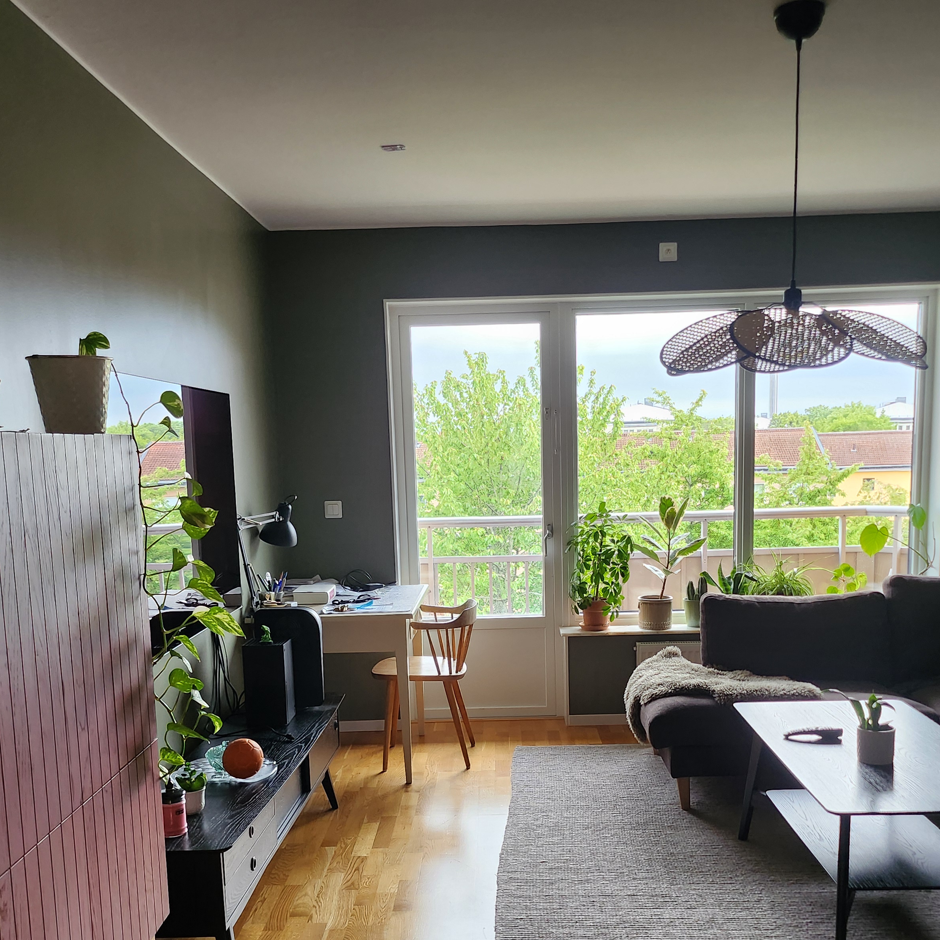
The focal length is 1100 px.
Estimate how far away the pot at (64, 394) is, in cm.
216.8
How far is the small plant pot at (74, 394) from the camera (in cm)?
216.8
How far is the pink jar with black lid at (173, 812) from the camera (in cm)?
297.1
